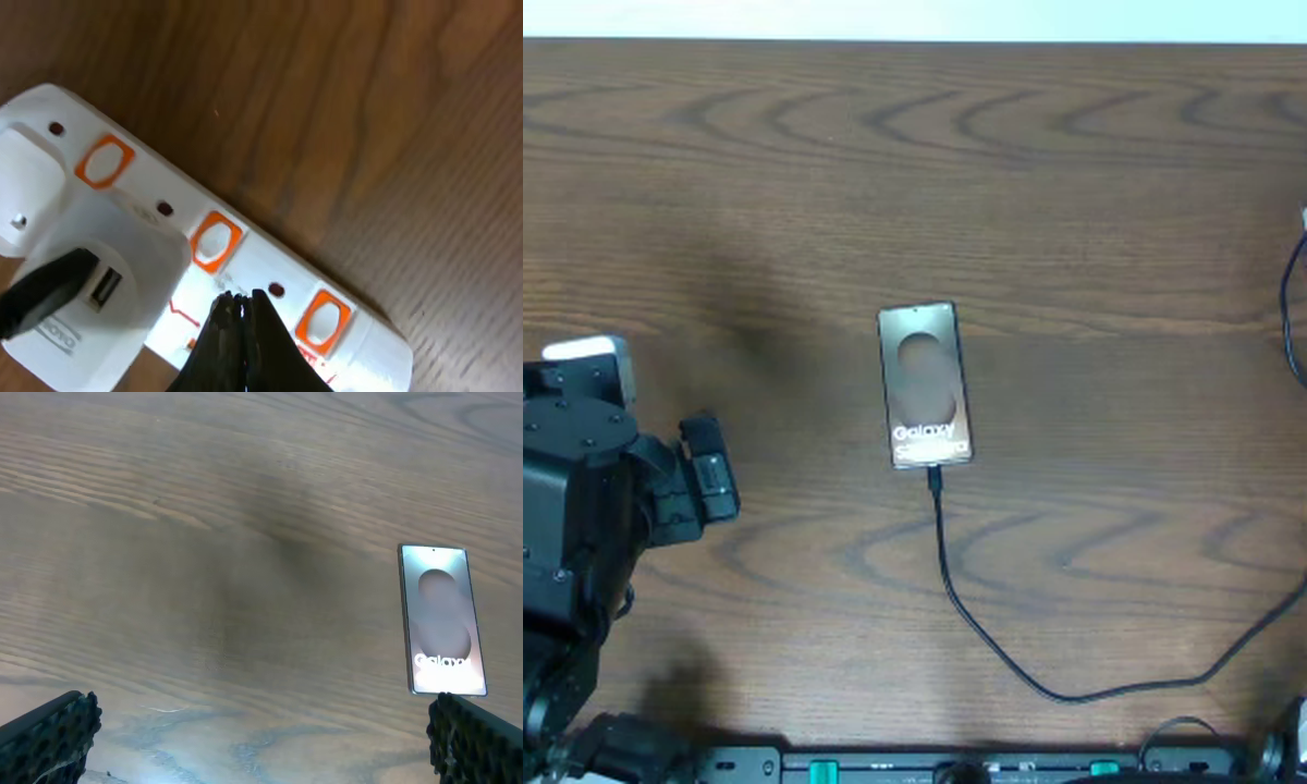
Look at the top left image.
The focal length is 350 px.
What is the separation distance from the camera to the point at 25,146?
0.13 metres

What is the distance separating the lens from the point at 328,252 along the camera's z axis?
16.4 centimetres

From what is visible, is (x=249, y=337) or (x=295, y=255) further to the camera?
(x=295, y=255)

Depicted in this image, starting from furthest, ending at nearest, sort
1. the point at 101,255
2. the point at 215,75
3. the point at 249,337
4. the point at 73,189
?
the point at 215,75
the point at 73,189
the point at 101,255
the point at 249,337

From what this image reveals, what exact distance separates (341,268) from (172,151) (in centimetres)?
9.4

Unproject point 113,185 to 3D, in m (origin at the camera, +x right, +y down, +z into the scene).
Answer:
(-0.059, -0.004, 0.137)

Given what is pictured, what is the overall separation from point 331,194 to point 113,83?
0.365 ft

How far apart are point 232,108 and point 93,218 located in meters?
0.08

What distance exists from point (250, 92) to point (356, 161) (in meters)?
0.06

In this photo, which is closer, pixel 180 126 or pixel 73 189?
pixel 73 189

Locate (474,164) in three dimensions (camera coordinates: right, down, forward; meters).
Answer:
(0.091, -0.013, 0.159)

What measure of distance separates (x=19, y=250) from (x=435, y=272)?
0.586ft

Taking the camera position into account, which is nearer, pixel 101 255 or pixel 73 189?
pixel 101 255

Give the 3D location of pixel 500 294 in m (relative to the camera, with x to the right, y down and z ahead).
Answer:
(0.105, 0.044, 0.165)

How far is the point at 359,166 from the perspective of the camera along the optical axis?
0.16 m

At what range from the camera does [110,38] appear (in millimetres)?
155

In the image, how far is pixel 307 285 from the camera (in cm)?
14.5

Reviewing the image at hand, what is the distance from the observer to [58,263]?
0.298ft

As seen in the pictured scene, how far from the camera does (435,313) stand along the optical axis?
16.6cm

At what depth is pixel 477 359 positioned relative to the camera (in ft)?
0.55

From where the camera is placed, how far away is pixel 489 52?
155mm

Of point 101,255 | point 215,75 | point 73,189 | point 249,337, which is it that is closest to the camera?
point 249,337

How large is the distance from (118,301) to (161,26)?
11.9 cm
